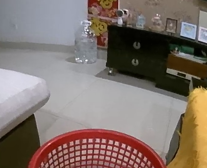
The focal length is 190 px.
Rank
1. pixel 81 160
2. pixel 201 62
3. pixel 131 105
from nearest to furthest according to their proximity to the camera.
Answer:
pixel 81 160 → pixel 131 105 → pixel 201 62

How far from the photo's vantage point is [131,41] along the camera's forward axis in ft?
4.838

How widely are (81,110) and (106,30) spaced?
110.9 cm

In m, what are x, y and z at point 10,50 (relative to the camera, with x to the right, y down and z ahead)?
(-1.264, -0.511, 2.412)

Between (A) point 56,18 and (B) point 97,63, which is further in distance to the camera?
(A) point 56,18

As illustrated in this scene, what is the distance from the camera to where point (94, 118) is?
1075mm

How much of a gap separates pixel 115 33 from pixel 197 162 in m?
1.318

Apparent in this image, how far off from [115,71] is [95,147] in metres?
1.394

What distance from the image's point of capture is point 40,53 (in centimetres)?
224.6

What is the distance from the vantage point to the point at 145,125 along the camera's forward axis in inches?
41.47

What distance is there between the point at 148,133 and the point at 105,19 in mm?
1334

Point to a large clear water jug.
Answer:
(85, 45)

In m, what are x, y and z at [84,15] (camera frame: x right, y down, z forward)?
(-0.185, -0.771, 2.025)

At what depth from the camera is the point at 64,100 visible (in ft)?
4.037

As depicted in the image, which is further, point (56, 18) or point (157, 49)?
point (56, 18)

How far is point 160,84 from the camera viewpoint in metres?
1.511

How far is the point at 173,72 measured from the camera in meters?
1.473

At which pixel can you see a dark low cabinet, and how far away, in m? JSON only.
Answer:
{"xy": [139, 54], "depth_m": 1.493}

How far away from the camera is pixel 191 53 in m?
1.415
